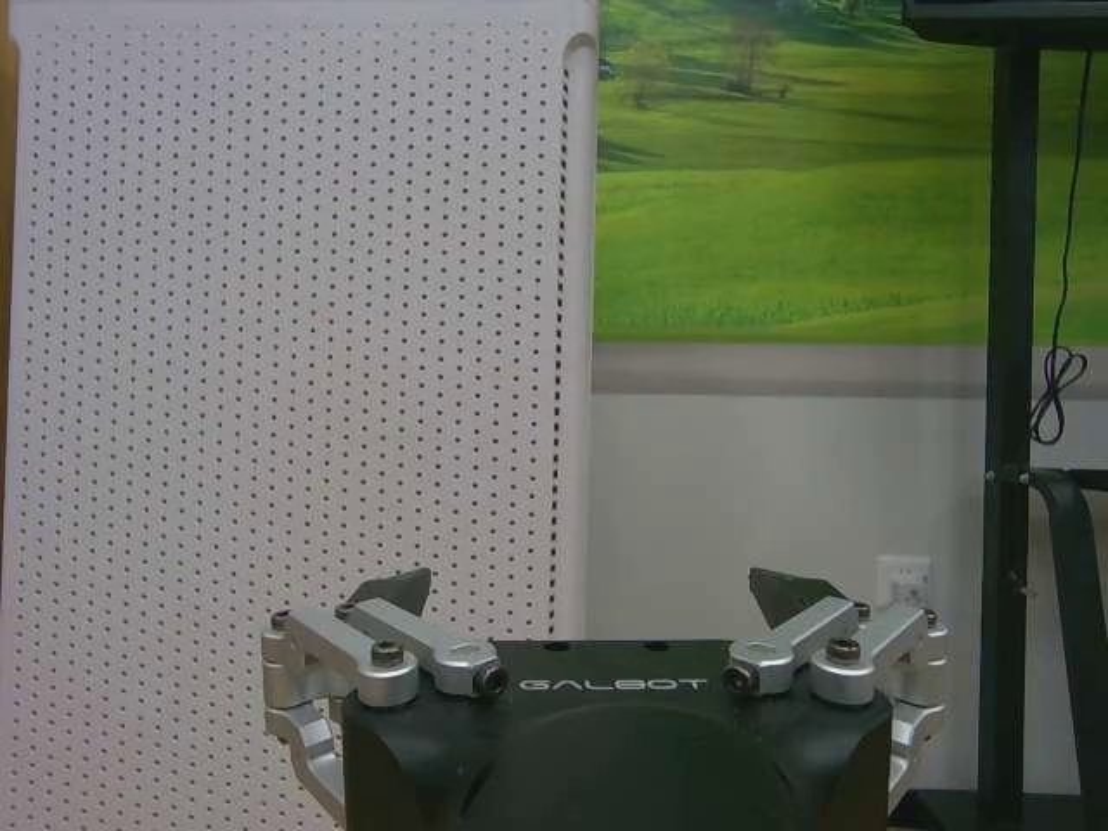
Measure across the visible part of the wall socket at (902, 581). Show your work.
Real size: about 8.4 cm
Edge pixels: (878, 581), (932, 581)
Size in pixels = 932 - 878 = 54 px
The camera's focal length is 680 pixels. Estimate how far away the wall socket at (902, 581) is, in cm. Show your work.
Distance from the camera = focal length * real size / size in pixels = 680 * 8.4 / 54 = 105.8 cm
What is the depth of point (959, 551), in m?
1.094
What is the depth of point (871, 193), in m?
1.101
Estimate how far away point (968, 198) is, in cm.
109.1
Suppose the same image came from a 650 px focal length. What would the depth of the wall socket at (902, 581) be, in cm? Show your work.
Distance from the camera = focal length * real size / size in pixels = 650 * 8.4 / 54 = 101.1 cm
